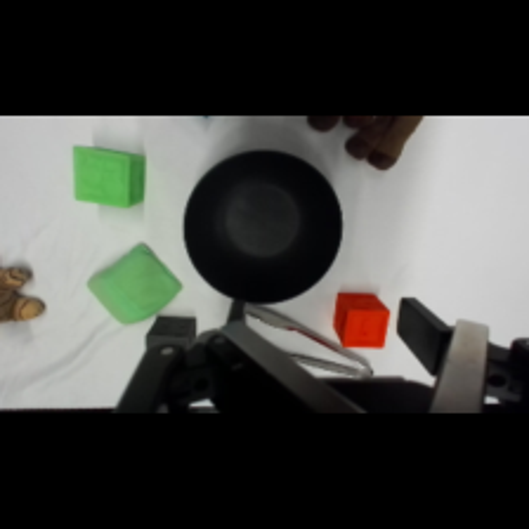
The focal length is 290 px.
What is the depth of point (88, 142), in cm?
33.6
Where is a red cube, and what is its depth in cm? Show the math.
Pixel: (360, 319)
Edges: (335, 318), (387, 322)
Apparent size = √((387 - 335)² + (322 - 318)²) = 52 px
Real size ≈ 6.4 cm
Distance from the camera = focal length × real size / apparent size = 290 × 6.4 / 52 = 35.7 cm
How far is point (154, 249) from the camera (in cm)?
37.9
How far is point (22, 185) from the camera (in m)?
0.348
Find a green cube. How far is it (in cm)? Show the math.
Pixel: (102, 178)
Edges: (104, 205), (111, 151)
Apparent size = √((111 - 104)² + (205 - 151)²) = 54 px
Real size ≈ 5.7 cm
Distance from the camera = focal length × real size / apparent size = 290 × 5.7 / 54 = 30.6 cm
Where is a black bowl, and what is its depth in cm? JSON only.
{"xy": [263, 227], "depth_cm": 37.3}
